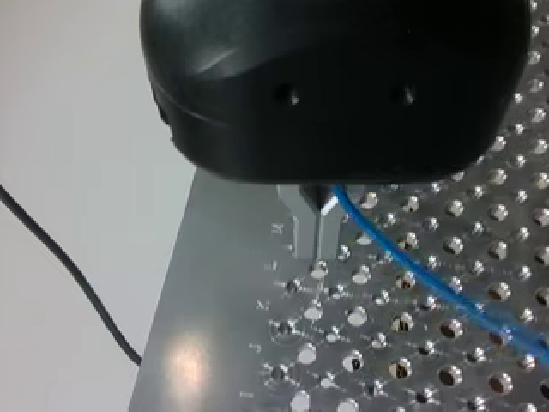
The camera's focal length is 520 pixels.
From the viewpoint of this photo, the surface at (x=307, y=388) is 22.0 centimetres away.
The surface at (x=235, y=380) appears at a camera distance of 22.5 centimetres.
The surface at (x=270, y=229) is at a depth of 25.8 centimetres.
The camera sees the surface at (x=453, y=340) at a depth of 22.3 centimetres.
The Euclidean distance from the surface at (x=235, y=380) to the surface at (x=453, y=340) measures 9.6 centimetres.
